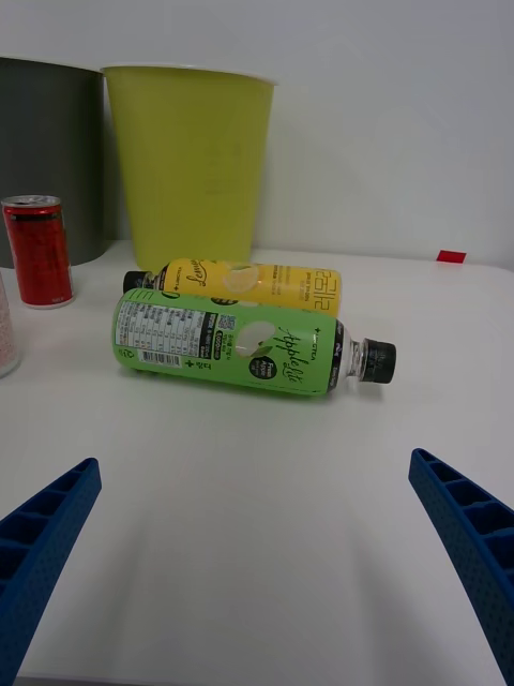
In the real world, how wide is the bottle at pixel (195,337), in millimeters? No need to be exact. 59
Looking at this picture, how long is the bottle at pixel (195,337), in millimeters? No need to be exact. 203
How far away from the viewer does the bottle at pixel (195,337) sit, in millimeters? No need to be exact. 295
